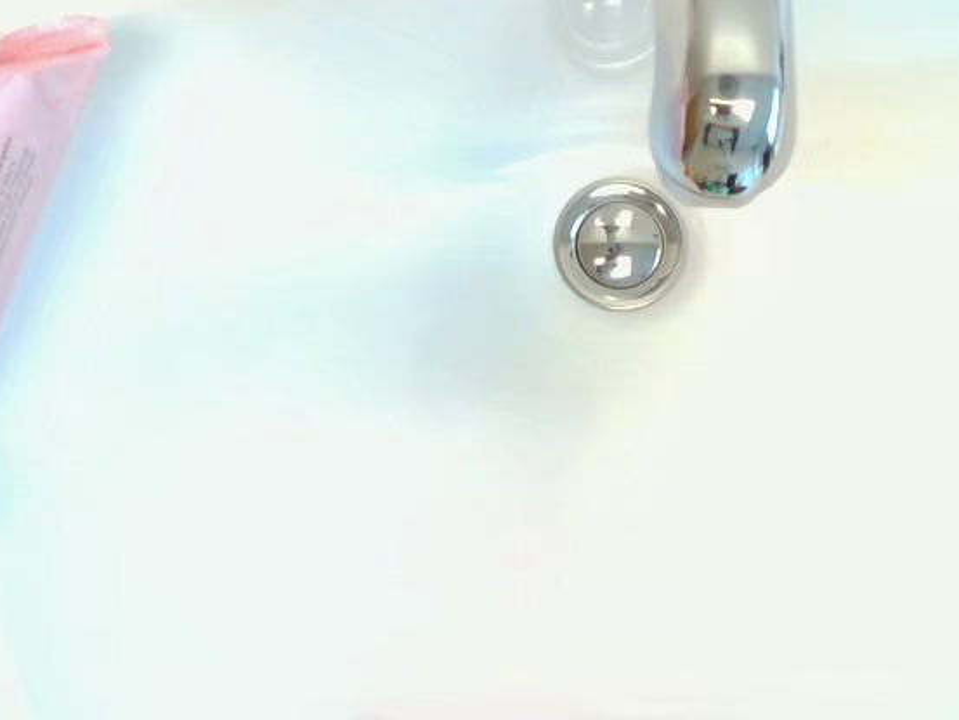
Looking at the drain plug at pixel (621, 235), how wide is it?
[A] 186mm [B] 356mm [C] 51mm [D] 97mm
Answer: C
